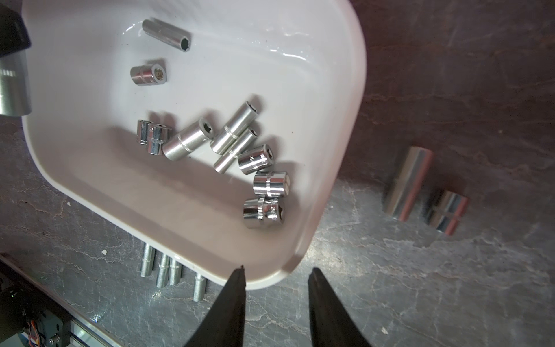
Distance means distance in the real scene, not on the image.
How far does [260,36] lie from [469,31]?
137 mm

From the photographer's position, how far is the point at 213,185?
0.19 m

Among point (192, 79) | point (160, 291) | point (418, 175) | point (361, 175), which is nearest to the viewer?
point (418, 175)

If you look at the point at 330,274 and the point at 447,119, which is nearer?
the point at 447,119

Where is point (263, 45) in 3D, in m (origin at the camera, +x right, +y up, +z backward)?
(-0.008, 0.093, -0.154)

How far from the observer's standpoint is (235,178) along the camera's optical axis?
0.601ft

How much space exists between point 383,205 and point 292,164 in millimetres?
76

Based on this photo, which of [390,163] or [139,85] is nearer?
[390,163]

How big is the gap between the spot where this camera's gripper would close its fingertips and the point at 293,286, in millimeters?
103

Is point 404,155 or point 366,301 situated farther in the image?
point 366,301

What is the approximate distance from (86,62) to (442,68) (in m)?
0.29

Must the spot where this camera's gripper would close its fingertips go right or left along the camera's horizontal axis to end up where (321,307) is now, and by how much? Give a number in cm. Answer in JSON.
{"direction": "right", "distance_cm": 1.7}

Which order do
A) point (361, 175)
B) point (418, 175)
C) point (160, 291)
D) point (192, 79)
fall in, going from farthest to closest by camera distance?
point (160, 291) → point (192, 79) → point (361, 175) → point (418, 175)

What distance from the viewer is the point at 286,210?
173 millimetres

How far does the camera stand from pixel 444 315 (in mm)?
148

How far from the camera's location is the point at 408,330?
158 mm

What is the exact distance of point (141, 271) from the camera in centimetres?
22.6

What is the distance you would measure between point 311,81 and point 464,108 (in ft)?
0.34

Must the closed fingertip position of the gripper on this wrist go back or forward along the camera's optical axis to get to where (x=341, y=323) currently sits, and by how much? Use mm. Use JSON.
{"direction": "back", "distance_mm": 33}

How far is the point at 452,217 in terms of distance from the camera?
125 mm

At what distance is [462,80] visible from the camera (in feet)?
0.41

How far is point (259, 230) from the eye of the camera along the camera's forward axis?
165 mm

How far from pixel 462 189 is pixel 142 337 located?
0.38 meters

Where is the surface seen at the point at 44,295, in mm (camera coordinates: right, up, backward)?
(-366, -185, -310)

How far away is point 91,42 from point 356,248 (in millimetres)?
287

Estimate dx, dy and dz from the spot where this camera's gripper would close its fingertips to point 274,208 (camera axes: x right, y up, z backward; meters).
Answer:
(0.000, 0.023, -0.063)

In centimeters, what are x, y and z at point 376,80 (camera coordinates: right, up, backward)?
(7.4, 6.1, -14.0)
